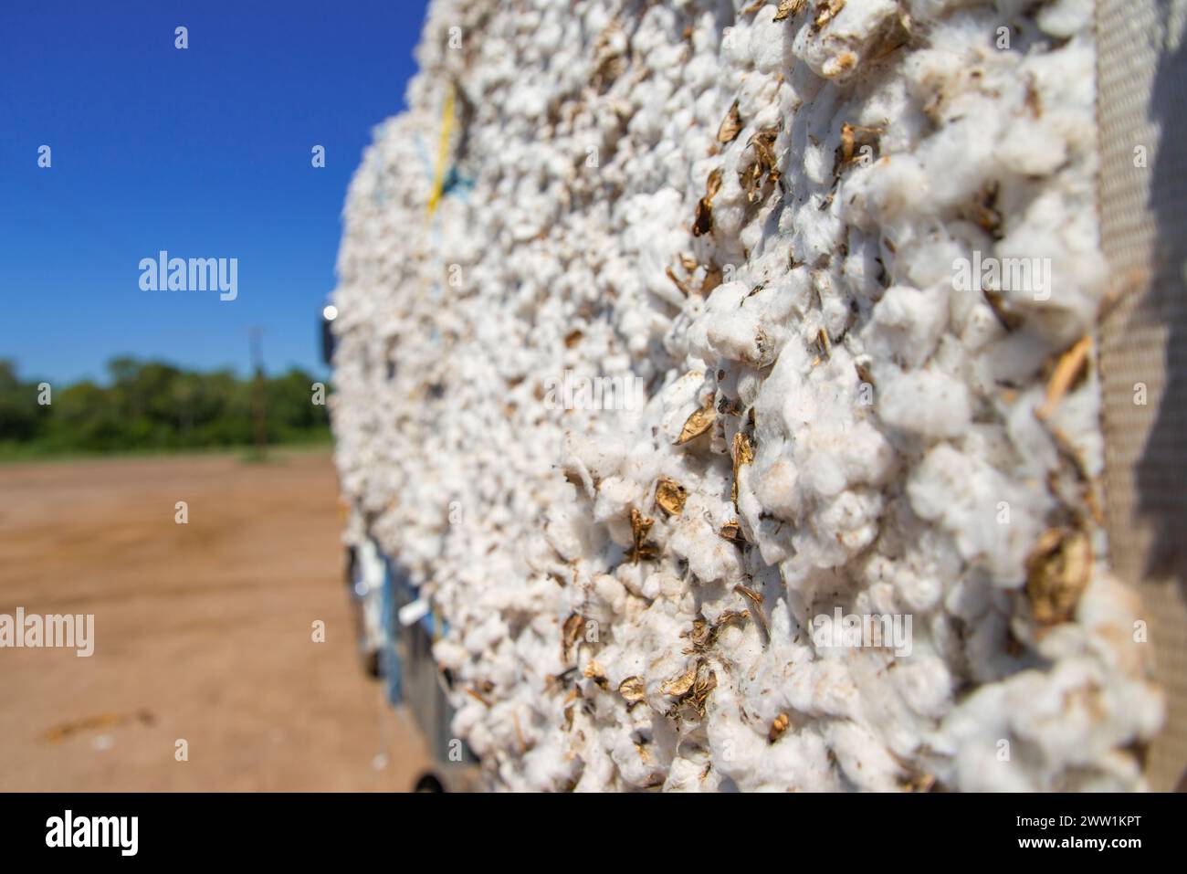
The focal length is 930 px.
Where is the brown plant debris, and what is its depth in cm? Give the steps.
Position in the image: (1057, 573)
Endpoints: (1045, 625), (1068, 529)
Size in the image = sqrt((1068 - 1045)^2 + (625 - 529)^2) = 99 px
True size: about 3.8 cm
Depth = focal length * true size / size in the image = 930 * 3.8 / 99 = 35.7 cm
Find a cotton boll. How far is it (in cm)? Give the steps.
Position in the image: (924, 403)
Endpoints: (877, 392), (971, 415)
Size in the image = sqrt((971 - 877)^2 + (415 - 392)^2) = 97 px
True size: about 4.2 cm
Depth = focal length * true size / size in the image = 930 * 4.2 / 97 = 40.3 cm
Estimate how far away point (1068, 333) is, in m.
0.369
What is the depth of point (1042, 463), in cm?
37.2
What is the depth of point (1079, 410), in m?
0.368
